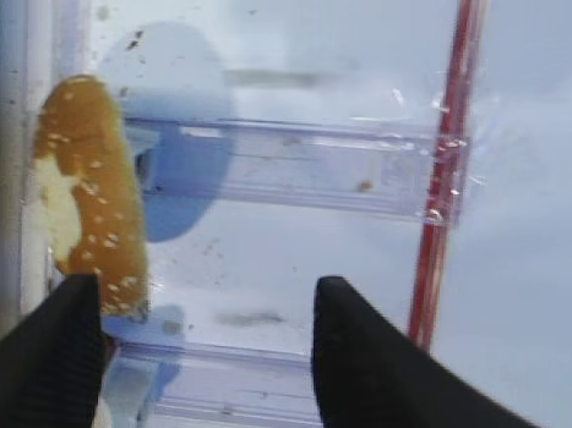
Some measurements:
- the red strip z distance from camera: 252 mm
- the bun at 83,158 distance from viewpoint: 191 mm
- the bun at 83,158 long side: 83 mm
